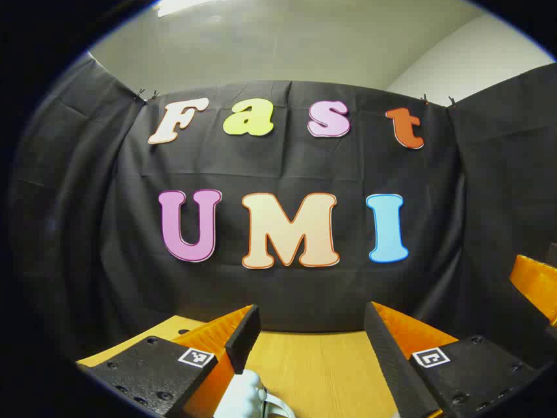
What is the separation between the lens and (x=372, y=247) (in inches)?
26.92

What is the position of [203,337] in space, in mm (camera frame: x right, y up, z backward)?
(-45, -77, -88)

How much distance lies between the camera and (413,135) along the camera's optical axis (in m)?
0.75

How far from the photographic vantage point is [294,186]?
29.54 inches

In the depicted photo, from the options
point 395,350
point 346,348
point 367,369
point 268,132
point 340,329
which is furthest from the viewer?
point 268,132

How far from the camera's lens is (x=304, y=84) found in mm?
831

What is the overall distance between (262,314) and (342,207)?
547mm

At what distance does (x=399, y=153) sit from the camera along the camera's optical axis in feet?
2.40

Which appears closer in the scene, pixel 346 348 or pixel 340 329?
pixel 346 348

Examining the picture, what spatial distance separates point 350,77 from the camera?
174.7cm

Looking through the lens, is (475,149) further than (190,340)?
Yes

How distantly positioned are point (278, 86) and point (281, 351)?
48.48 inches

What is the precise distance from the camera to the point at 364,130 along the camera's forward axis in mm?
763

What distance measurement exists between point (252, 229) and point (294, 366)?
0.54 meters

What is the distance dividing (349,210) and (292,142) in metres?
0.38

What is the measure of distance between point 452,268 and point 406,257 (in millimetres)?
261

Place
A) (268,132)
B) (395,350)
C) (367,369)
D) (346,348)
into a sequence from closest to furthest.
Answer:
(395,350), (367,369), (346,348), (268,132)

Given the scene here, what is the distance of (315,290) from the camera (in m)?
0.68

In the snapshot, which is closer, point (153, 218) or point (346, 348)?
point (346, 348)

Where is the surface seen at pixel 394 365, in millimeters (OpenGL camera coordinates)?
(49, -82, -58)

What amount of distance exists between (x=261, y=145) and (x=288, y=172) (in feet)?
0.55

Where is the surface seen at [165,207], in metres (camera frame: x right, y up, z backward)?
(-0.465, 0.014, -0.762)

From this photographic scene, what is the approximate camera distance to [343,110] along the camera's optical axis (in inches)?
31.24
